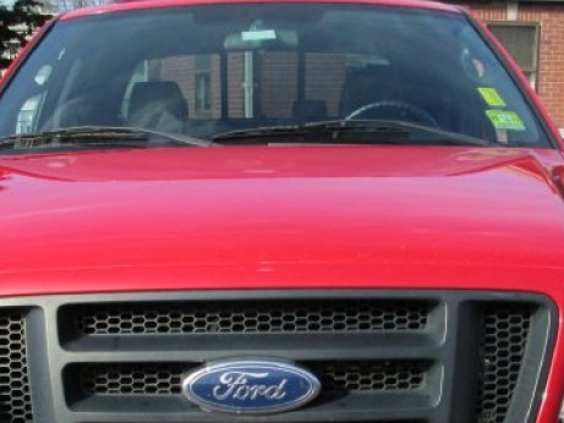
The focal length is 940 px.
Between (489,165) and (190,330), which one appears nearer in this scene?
(190,330)

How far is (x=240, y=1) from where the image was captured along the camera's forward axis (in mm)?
3414

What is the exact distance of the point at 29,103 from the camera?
3117mm

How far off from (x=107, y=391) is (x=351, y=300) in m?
0.48

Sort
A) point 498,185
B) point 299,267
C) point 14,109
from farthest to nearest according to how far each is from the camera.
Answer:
1. point 14,109
2. point 498,185
3. point 299,267

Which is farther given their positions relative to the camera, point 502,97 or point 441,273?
point 502,97

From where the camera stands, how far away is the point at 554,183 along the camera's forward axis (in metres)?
2.29

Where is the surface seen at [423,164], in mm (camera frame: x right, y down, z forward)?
(350, -113, 2364)

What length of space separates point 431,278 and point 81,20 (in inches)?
87.3

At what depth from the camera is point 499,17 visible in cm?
1380

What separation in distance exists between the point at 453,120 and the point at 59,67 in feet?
4.36

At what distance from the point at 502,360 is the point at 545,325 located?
0.33 ft

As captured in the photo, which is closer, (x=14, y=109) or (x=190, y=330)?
(x=190, y=330)

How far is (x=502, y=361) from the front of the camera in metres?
1.75

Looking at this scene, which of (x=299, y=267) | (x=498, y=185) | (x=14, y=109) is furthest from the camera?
(x=14, y=109)

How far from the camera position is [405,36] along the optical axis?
334 cm

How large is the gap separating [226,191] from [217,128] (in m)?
0.84

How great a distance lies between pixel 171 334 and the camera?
1698 millimetres

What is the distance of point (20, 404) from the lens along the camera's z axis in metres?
1.72

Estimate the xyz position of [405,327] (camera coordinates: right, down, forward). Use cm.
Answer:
(23, 21, 173)

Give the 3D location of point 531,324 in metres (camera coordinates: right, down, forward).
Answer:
(0.46, 0.21, 1.75)

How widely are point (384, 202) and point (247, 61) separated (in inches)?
58.5

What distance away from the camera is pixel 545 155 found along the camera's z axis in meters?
2.71
